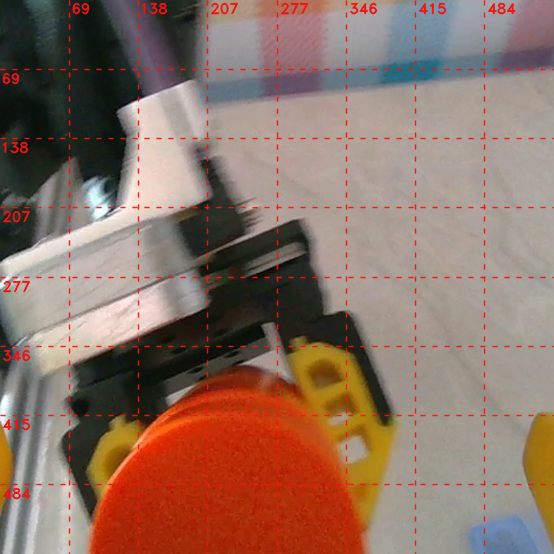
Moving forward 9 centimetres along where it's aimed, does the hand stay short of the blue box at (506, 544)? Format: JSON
{"answer": true}

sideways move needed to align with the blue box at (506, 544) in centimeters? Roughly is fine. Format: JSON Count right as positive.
{"right_cm": 17}

